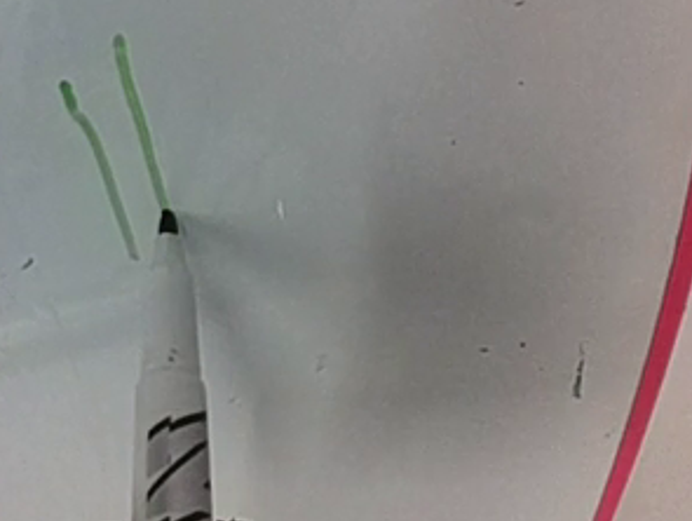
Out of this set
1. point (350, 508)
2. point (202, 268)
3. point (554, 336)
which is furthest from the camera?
point (350, 508)

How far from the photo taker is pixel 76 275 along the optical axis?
145mm

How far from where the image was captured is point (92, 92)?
0.122 metres

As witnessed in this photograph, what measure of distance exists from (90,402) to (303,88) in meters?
0.086

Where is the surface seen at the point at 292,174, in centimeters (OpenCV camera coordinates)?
(-0.9, -1.5, 13.7)

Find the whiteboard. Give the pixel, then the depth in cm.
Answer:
[383, 52], 12.5 cm

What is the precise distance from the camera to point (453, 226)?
14.8 centimetres

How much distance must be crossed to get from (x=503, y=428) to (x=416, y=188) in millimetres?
73

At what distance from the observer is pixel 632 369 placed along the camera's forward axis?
7.11 inches

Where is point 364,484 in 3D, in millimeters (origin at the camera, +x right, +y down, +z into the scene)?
(6, 55, 195)

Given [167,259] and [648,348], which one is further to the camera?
[648,348]

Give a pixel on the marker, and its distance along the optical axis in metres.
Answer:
(167,404), 0.110 metres

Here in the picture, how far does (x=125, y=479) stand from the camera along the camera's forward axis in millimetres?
186

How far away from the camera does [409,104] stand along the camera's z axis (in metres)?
0.131

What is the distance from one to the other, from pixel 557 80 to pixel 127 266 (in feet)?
0.273

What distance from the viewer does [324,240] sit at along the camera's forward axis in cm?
14.6

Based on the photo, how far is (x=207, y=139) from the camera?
0.130m

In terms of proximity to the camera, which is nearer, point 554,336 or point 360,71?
point 360,71

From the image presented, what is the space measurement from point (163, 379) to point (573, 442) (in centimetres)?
11.9
